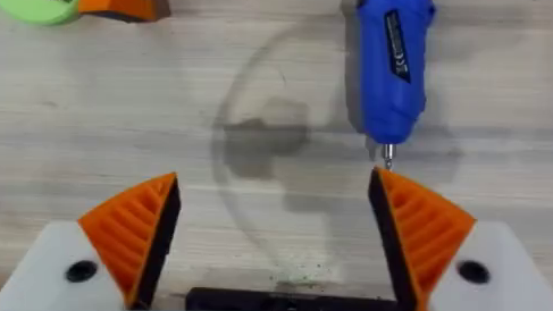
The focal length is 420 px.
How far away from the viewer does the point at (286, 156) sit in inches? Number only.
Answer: 14.2
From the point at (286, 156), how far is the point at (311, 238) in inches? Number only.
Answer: 3.2
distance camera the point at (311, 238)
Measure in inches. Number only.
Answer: 14.8
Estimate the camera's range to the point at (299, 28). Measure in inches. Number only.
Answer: 13.2
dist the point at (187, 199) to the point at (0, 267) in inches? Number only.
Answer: 8.0
